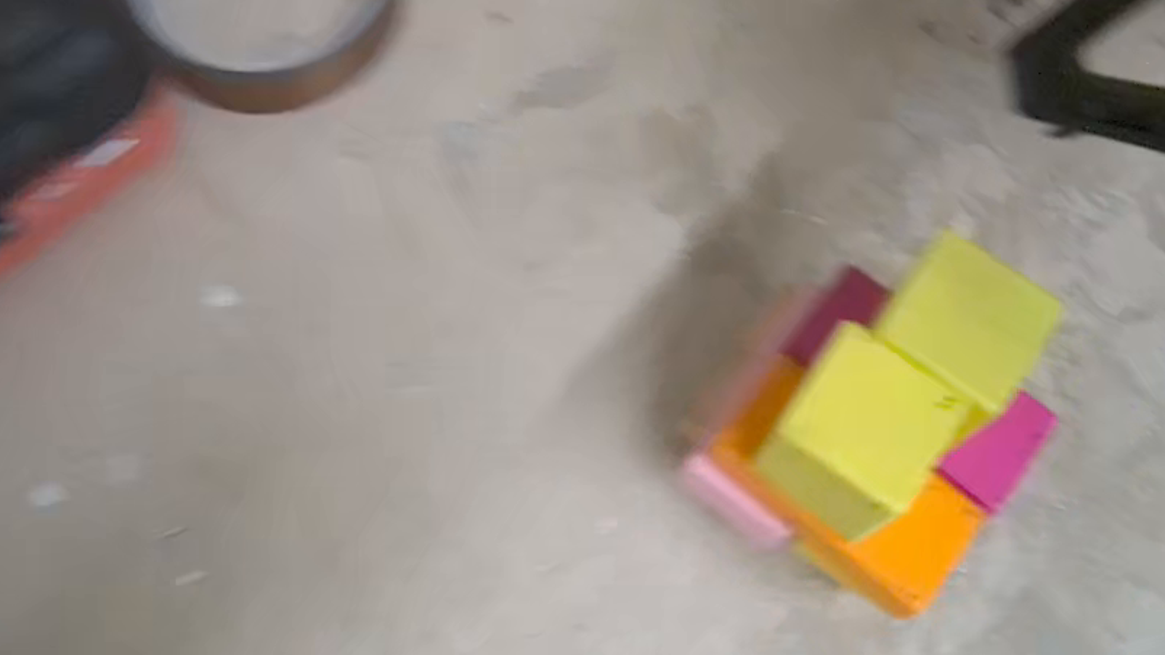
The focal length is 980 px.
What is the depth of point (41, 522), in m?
0.274
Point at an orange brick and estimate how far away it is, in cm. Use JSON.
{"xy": [896, 565], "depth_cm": 22.3}
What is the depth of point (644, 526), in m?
0.271
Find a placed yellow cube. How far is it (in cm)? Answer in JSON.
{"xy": [867, 427], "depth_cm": 20.2}
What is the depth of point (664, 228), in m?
0.302
